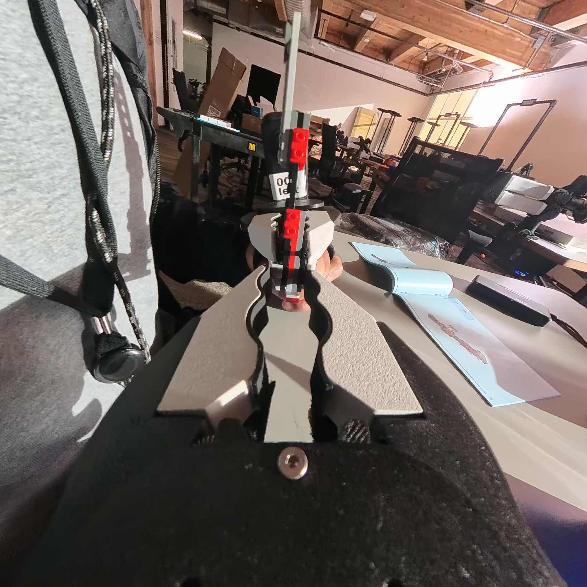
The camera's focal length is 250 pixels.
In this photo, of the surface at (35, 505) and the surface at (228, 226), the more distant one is the surface at (228, 226).
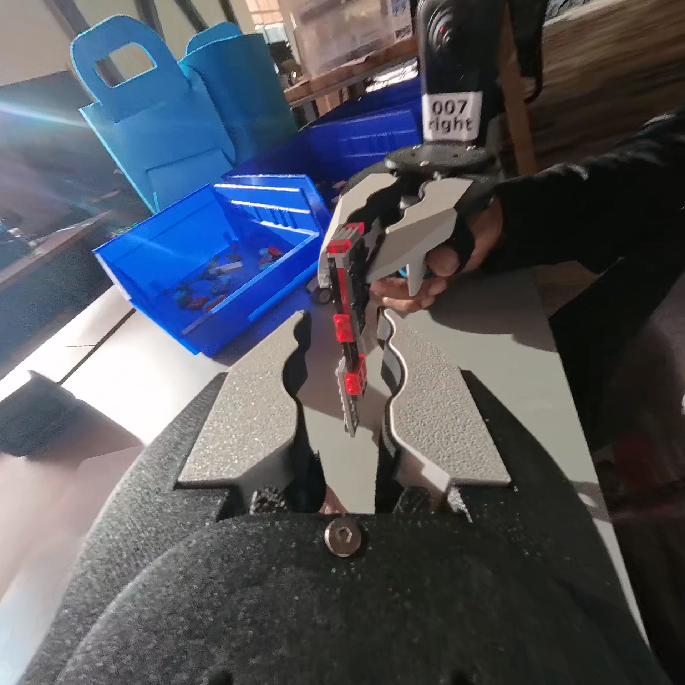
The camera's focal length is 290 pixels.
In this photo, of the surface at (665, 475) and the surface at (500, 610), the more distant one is the surface at (665, 475).
